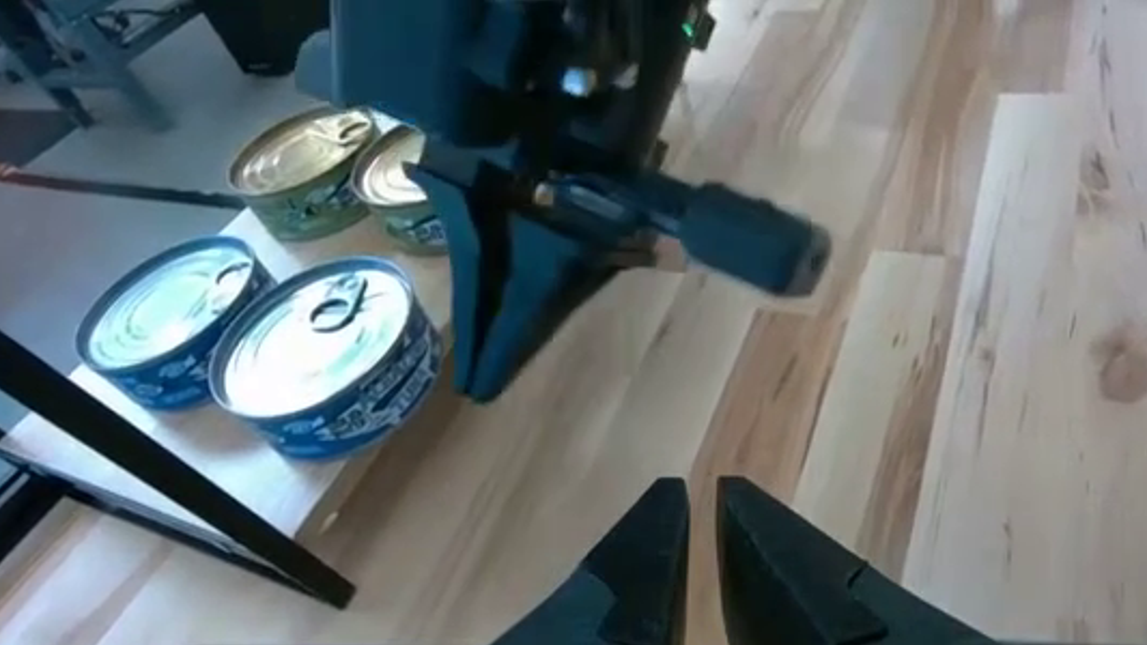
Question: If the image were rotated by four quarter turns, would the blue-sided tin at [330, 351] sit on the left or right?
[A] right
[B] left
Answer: [B]

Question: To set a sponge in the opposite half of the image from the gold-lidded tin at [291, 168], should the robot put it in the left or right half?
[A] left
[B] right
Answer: [B]

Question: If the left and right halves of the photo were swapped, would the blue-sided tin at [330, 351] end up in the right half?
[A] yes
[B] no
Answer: [A]

